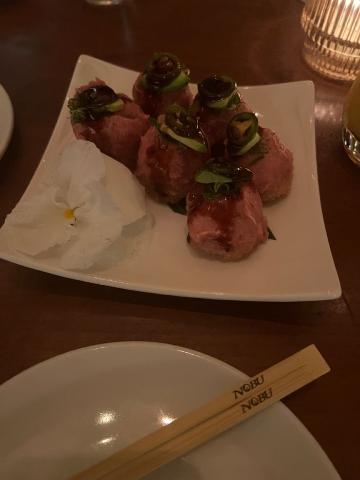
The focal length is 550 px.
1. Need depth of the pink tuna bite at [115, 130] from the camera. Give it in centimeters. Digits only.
30.7
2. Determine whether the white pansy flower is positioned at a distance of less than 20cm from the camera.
no
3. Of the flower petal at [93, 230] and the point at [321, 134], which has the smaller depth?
flower petal at [93, 230]
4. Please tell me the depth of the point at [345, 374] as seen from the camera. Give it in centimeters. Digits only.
25.6
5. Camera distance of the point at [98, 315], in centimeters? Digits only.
27.5
